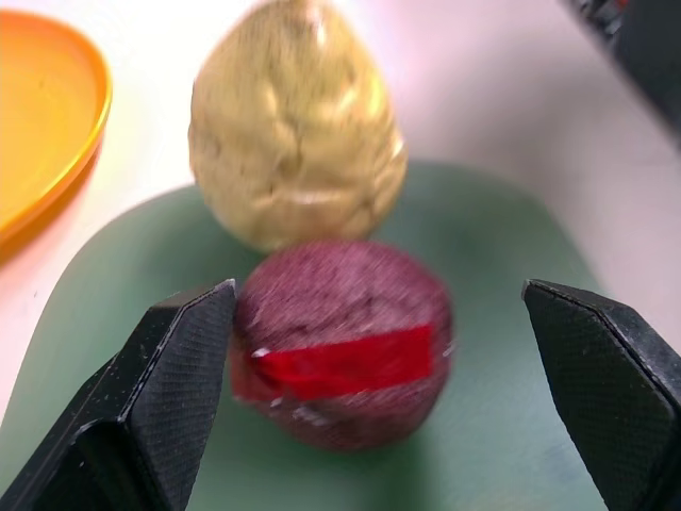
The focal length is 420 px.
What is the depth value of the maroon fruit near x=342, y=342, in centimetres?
The maroon fruit near x=342, y=342 has a depth from the camera of 9.0 centimetres.
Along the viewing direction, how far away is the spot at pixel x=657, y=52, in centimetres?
From the viewpoint of this photo, the spot at pixel x=657, y=52 is 22.4 centimetres away.
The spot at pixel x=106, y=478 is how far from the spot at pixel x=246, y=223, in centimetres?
The distance from the spot at pixel x=246, y=223 to the spot at pixel x=106, y=478 is 7.8 centimetres.
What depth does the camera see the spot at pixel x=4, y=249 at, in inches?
The spot at pixel x=4, y=249 has a depth from the camera of 6.7 inches.
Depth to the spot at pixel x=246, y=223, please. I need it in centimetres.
From the viewpoint of this photo, the spot at pixel x=246, y=223 is 12.3 centimetres away.
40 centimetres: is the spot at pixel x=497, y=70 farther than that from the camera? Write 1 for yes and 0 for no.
0
